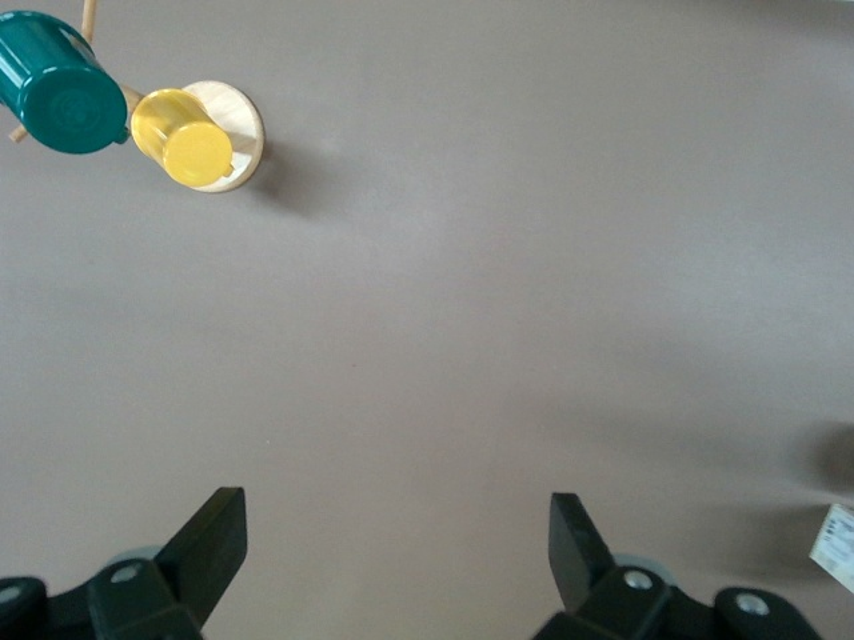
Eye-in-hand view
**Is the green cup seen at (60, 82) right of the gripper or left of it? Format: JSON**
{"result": "left"}

